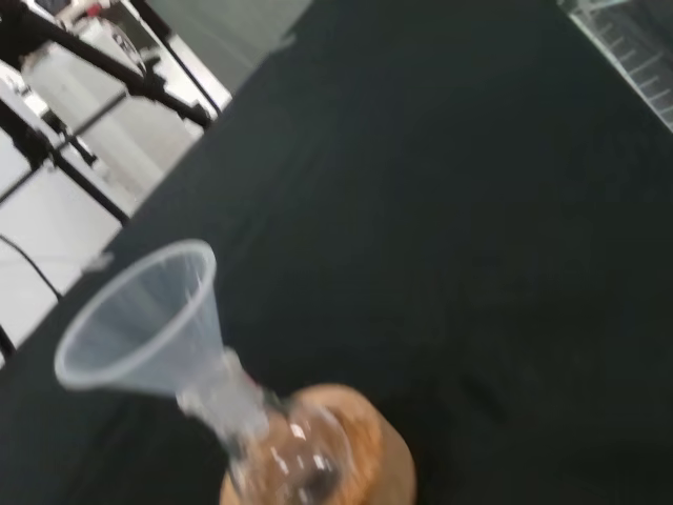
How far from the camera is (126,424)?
0.423 m

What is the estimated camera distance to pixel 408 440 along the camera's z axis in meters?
0.285

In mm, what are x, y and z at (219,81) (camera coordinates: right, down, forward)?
(-517, -741, 2774)

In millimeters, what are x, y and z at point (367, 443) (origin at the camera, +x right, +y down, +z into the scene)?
(11, 75, 255)

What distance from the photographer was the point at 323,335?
374 mm

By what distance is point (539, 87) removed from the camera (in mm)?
441

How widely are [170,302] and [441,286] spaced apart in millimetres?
159

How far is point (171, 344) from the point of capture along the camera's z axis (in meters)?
0.204

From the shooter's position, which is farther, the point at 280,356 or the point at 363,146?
the point at 363,146

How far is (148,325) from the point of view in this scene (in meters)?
0.241

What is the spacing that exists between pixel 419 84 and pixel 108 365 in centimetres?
40.8

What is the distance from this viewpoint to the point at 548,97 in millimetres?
427

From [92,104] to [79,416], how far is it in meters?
2.325

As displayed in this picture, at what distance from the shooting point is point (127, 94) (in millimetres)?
882

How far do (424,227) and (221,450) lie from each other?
6.94 inches

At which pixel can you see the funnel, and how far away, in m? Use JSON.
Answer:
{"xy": [148, 322], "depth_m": 0.241}

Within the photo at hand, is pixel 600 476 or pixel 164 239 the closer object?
pixel 600 476

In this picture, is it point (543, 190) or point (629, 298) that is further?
point (543, 190)
